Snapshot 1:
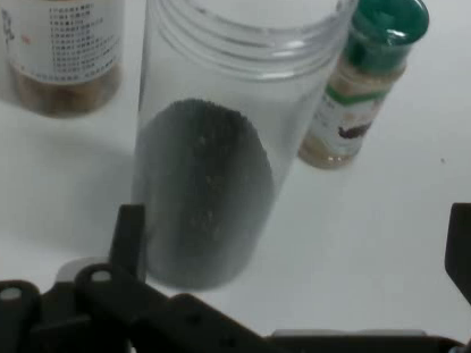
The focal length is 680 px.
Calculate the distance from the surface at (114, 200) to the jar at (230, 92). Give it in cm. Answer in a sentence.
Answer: That's roughly 15.5 centimetres.
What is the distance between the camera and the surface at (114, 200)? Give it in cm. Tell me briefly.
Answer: 35.2 centimetres, roughly.
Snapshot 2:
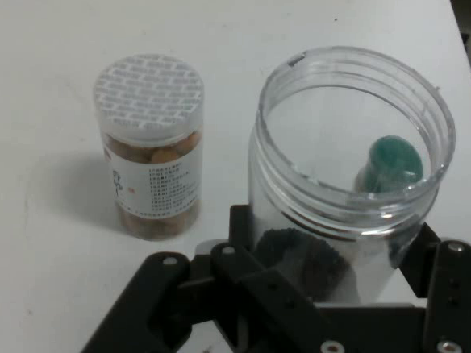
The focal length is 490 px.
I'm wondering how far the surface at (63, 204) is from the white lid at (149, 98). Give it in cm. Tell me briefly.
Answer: Estimated: 13.9 centimetres.
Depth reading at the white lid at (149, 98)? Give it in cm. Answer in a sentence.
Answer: It's 28.4 centimetres away.
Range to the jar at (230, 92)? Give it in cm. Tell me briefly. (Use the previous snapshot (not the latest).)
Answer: Close to 21.5 centimetres.
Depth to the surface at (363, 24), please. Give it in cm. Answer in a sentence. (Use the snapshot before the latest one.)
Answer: The depth is 30.6 centimetres.
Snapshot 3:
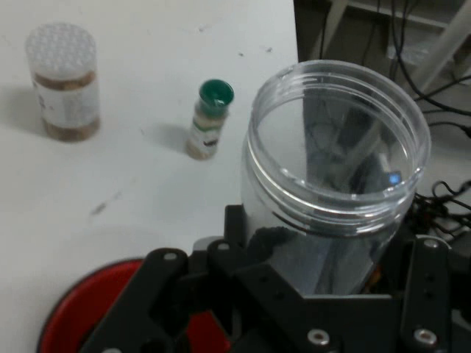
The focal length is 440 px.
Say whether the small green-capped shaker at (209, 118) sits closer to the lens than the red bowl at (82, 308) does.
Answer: Nope.
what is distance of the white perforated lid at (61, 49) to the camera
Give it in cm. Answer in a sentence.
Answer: Its depth is about 42.6 centimetres.
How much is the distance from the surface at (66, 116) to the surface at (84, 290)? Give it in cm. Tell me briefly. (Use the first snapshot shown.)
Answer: About 25.4 centimetres, straight-line.
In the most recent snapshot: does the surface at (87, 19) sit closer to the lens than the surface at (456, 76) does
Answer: Yep.
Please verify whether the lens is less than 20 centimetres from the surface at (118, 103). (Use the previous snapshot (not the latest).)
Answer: Nope.
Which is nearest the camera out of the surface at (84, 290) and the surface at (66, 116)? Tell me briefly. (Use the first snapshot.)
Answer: Closer: the surface at (84, 290)
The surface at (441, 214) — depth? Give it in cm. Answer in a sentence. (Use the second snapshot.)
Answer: It's 39.7 centimetres away.
